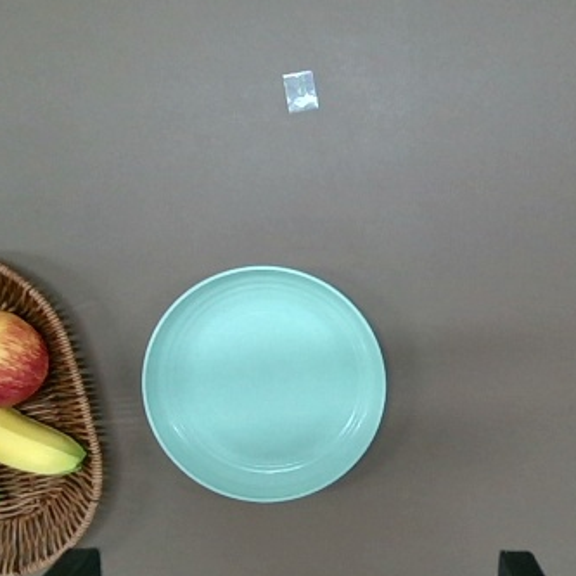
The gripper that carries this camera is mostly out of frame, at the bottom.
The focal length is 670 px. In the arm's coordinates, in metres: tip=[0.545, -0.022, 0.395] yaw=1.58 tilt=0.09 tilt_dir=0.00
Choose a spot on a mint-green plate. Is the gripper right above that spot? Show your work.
Mint-green plate: at (263, 386)
Where the gripper would land: (331, 302)
Gap right in the picture ≈ -0.060 m
Gap up in the picture ≈ -0.072 m
Picture right, in the arm's axes = (cos(yaw), sin(yaw)) = (cos(1.58), sin(1.58)) = (-0.009, 1.000)
Picture up, in the arm's axes = (-sin(yaw), cos(yaw)) = (-1.000, -0.009)
Move = gap right · picture right + gap up · picture up = -0.060 · (-0.009, 1.000) + (-0.072) · (-1.000, -0.009) = (0.073, -0.059) m
Target = tip + move = (0.545, -0.022) + (0.073, -0.059) = (0.618, -0.081) m
Length of the move = √(0.073² + (-0.059)²) = 0.094 m
Lined up (within 0.02 m)? 0.094 ≥ 0.02, so no
